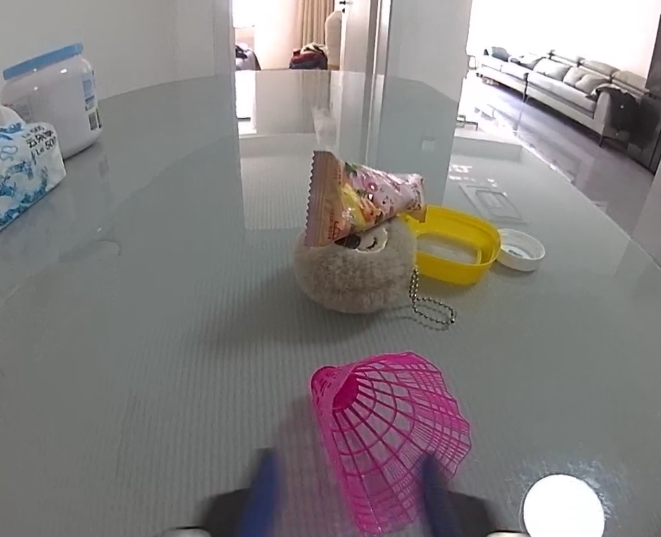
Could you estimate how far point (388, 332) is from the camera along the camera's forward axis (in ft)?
0.736

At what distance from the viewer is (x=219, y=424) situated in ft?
0.570

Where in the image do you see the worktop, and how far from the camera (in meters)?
[71, 375], 0.194 meters

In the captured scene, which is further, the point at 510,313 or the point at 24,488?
the point at 510,313

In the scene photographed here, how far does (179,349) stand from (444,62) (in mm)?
2289

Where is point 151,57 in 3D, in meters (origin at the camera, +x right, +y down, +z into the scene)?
(-0.819, -1.017, 1.688)

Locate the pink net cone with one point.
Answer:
[390, 438]

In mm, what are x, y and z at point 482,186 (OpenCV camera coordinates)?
(150, -87, 405)

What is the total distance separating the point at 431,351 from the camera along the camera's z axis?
0.214m

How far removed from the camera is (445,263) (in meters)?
0.252

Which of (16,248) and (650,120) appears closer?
(16,248)

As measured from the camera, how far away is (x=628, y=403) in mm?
184

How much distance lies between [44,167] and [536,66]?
21.369ft

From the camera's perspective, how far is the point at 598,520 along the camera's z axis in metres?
0.132

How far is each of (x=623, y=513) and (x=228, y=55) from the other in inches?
91.65

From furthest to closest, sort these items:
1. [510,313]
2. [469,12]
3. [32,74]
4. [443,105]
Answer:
[469,12] > [443,105] > [32,74] > [510,313]

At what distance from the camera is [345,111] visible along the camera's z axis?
2.043 feet

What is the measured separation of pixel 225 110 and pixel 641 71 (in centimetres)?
494.7

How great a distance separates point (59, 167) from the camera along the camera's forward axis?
1.338 ft
